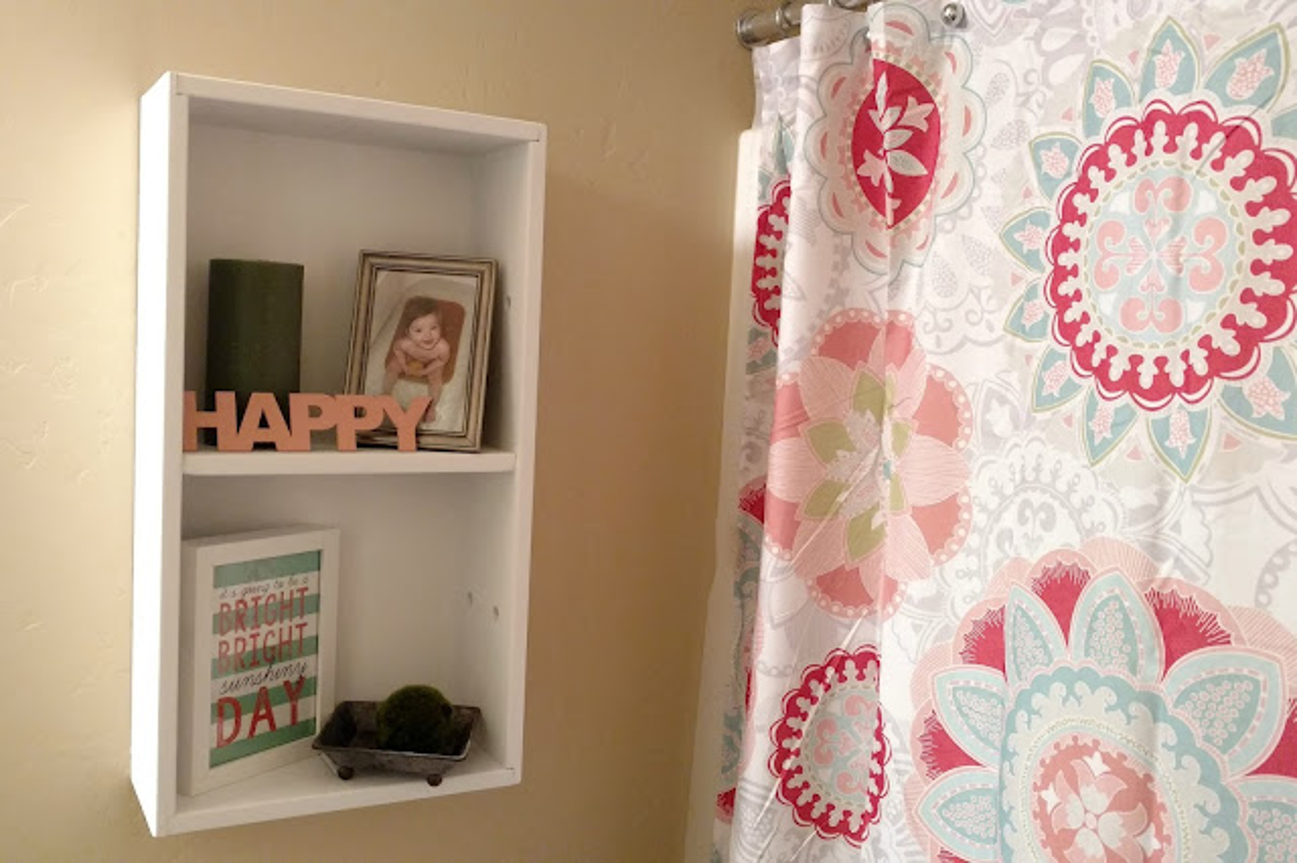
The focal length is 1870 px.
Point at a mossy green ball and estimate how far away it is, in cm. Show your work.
Location: (416, 722)
Endpoints: (379, 712), (454, 730)
Size in the image = √((454 − 379)² + (730 − 712)²) = 77 px
True size ≈ 7.3 cm
Depth = focal length × true size / size in the image = 1870 × 7.3 / 77 = 177.3 cm
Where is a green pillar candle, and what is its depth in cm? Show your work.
Location: (254, 329)
Endpoints: (242, 414), (254, 262)
Size in the image = √((254 − 242)² + (414 − 262)²) = 152 px
True size ≈ 13.7 cm
Depth = focal length × true size / size in the image = 1870 × 13.7 / 152 = 168.5 cm
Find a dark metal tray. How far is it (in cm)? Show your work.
Location: (367, 754)
Endpoints: (315, 740), (467, 748)
Size in the image = √((467 − 315)² + (748 − 740)²) = 152 px
True size ≈ 14.5 cm
Depth = focal length × true size / size in the image = 1870 × 14.5 / 152 = 178.4 cm
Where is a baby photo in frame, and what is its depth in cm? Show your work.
Location: (424, 341)
Endpoints: (412, 254), (438, 448)
Size in the image = √((438 − 412)² + (448 − 254)²) = 196 px
True size ≈ 18.3 cm
Depth = focal length × true size / size in the image = 1870 × 18.3 / 196 = 174.6 cm
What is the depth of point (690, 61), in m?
1.988
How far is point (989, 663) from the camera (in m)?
1.660
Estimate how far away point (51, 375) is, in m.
1.692
